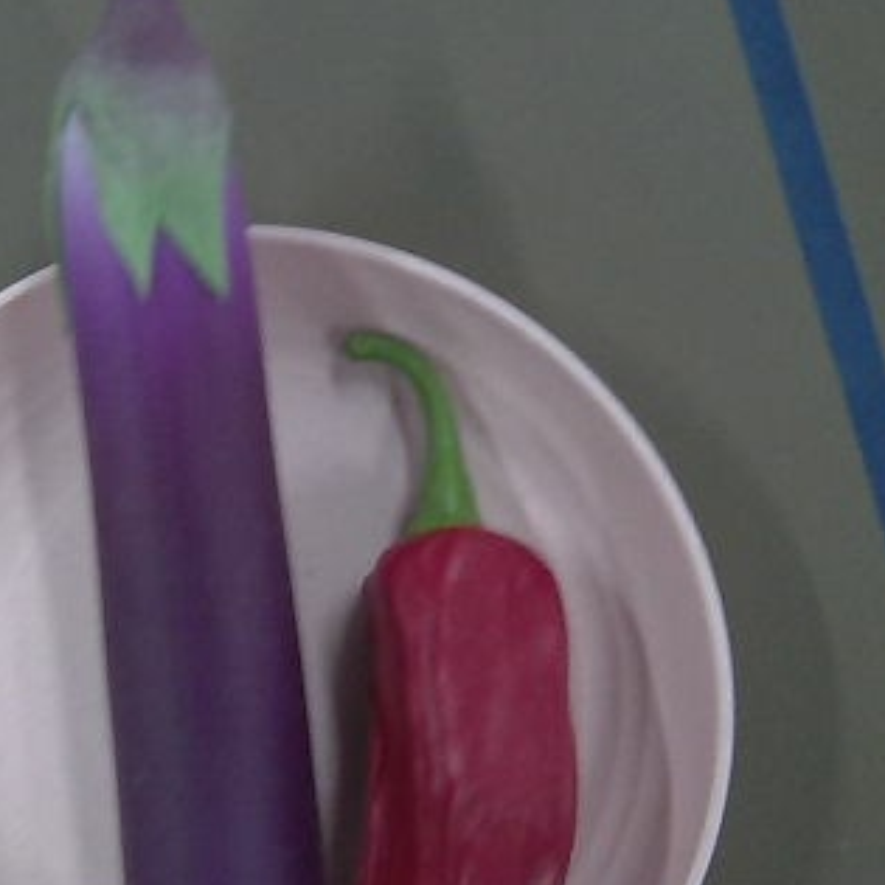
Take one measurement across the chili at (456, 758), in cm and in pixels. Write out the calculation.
Physical span ≈ 4.2 cm
Opposite edges: (371, 757), (573, 760)
Span in pixels = √((573 − 371)² + (760 − 757)²) = 202 px
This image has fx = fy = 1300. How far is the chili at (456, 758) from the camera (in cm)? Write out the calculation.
Distance = focal length × physical span / span in pixels = 1300 × 4.2 / 202 = 27.0 cm
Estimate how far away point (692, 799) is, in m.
0.265
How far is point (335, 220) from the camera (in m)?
0.294
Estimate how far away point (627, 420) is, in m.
0.265
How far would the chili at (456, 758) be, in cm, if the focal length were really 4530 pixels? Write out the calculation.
Distance = focal length × physical span / span in pixels = 4530 × 4.2 / 202 = 94.2 cm
